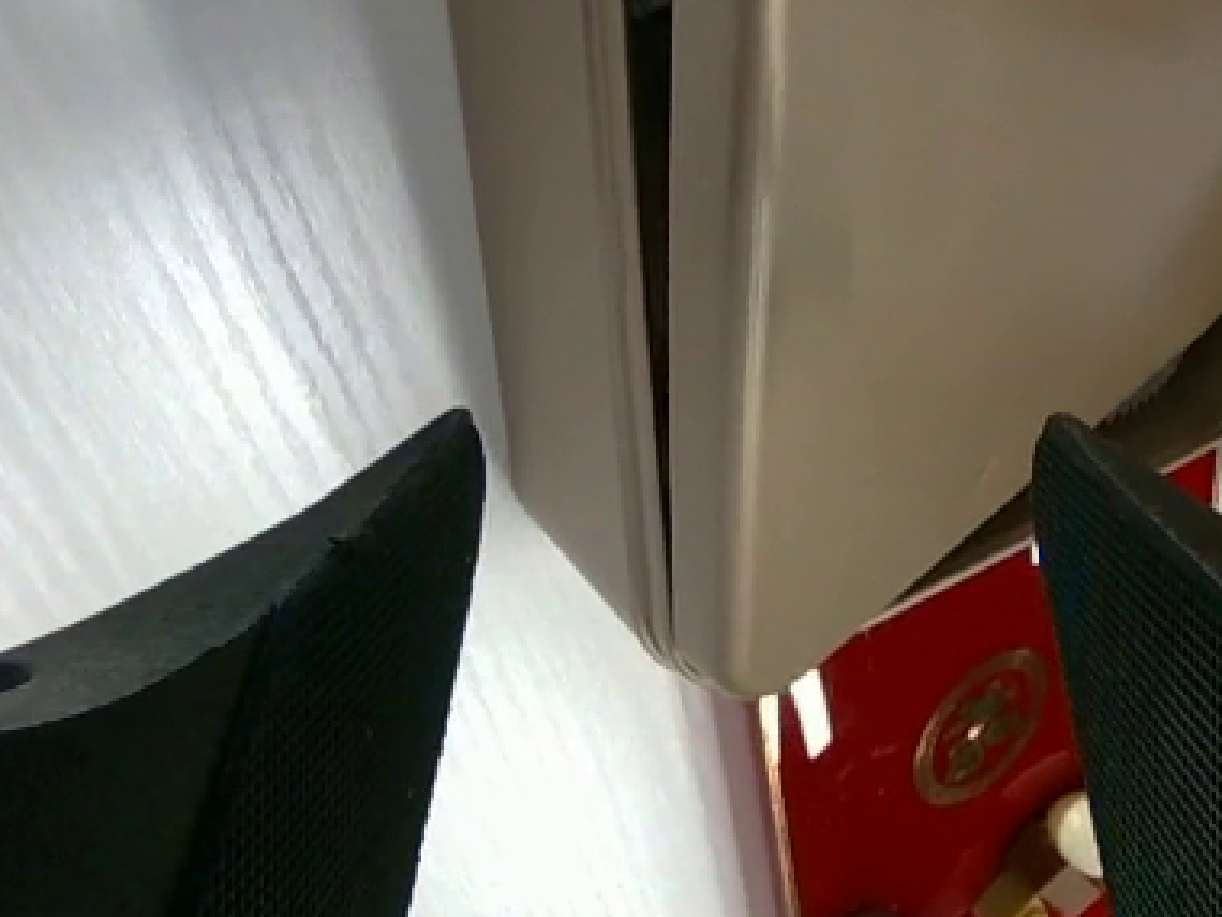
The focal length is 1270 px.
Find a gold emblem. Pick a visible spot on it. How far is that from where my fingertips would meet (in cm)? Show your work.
Where the fingertips would meet: at (756, 445), depth ≈ 14.9 cm
Gold emblem: at (985, 719), depth ≈ 38.8 cm
Forward = object depth − fingertip depth = 38.8 − 14.9 = 23.9 cm
Right of the fingertips ≈ 6.5 cm
Down from the fingertips ≈ 11.4 cm
Straight-line distance = √(forward² + right² + down²) = √(23.9² + 6.5² + 11.4²) = 27.3 cm
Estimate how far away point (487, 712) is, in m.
0.272
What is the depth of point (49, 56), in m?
0.181
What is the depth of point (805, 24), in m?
0.148
